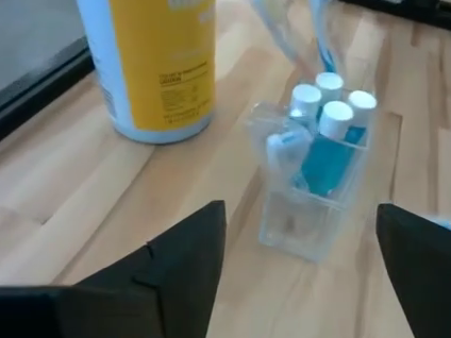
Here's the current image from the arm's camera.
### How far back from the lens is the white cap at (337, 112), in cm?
25.5 cm

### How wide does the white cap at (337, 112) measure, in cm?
2.3 cm

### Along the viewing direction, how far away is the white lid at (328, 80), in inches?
10.9 in

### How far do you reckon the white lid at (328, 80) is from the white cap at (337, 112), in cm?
3.6 cm

